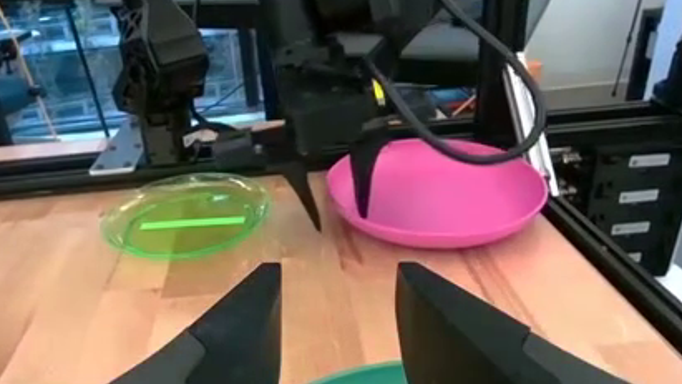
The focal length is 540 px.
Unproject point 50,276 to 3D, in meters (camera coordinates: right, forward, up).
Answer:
(-0.244, 0.427, -0.071)

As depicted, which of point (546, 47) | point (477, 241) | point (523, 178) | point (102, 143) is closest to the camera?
point (477, 241)

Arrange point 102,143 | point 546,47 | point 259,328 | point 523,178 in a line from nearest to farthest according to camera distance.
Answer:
point 259,328
point 523,178
point 102,143
point 546,47

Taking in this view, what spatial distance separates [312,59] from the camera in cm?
37.1

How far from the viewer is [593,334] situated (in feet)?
1.185

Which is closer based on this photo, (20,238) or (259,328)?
(259,328)

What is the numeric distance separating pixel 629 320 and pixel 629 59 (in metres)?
3.396

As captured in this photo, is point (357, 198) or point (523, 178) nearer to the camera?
point (357, 198)

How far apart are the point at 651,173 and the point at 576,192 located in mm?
81

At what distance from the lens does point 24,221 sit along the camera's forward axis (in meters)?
0.512

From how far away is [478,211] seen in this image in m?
0.499

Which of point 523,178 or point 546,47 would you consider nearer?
point 523,178

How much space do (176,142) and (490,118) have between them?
0.338m

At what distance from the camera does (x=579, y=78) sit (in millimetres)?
3373

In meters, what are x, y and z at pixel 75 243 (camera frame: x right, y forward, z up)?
(-0.246, 0.475, -0.048)

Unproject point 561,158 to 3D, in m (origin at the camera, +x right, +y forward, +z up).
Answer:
(0.247, 0.632, 0.038)

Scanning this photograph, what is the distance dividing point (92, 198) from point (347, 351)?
351mm

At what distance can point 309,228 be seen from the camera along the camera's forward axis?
48.5 centimetres

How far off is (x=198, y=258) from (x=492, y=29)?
36.5cm

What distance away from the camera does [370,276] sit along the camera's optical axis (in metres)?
0.419

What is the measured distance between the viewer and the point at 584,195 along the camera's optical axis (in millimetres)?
640

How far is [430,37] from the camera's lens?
856mm

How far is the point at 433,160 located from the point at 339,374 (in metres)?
0.347
